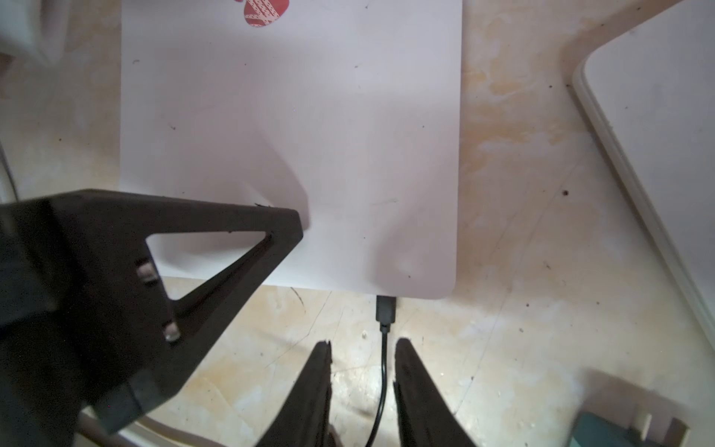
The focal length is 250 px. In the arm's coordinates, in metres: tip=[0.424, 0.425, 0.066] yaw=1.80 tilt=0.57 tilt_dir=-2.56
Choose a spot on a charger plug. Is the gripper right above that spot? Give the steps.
Charger plug: at (386, 310)
Going straight down, the gripper lands at: (377, 325)
Gap right in the image ≈ 0.006 m
Gap up in the image ≈ 0.009 m
Image right, in the arm's axes = (cos(yaw), sin(yaw)) = (cos(1.80), sin(1.80)) = (-0.227, 0.974)
Image up, in the arm's axes = (-sin(yaw), cos(yaw)) = (-0.974, -0.227)
Move = gap right × image right + gap up × image up = 0.006 × (-0.227, 0.974) + 0.009 × (-0.974, -0.227) = (-0.010, 0.004) m
New position = tip + move = (0.424, 0.425) + (-0.010, 0.004) = (0.414, 0.429) m
Length of the move = √((-0.010)² + 0.004²) = 0.011 m
Lined up (within 0.02 m)? 0.011 < 0.02, so yes
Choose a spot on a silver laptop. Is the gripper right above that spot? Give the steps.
Silver laptop: at (290, 147)
Going straight down, the gripper lands at: (377, 325)
Gap right in the image ≈ -0.047 m
Gap up in the image ≈ 0.091 m
Image right, in the arm's axes = (cos(yaw), sin(yaw)) = (cos(1.80), sin(1.80)) = (-0.227, 0.974)
Image up, in the arm's axes = (-sin(yaw), cos(yaw)) = (-0.974, -0.227)
Move = gap right × image right + gap up × image up = -0.047 × (-0.227, 0.974) + 0.091 × (-0.974, -0.227) = (-0.078, -0.066) m
New position = tip + move = (0.424, 0.425) + (-0.078, -0.066) = (0.346, 0.359) m
Length of the move = √((-0.078)² + (-0.066)²) = 0.102 m
Lined up (within 0.02 m)? 0.102 ≥ 0.02, so no
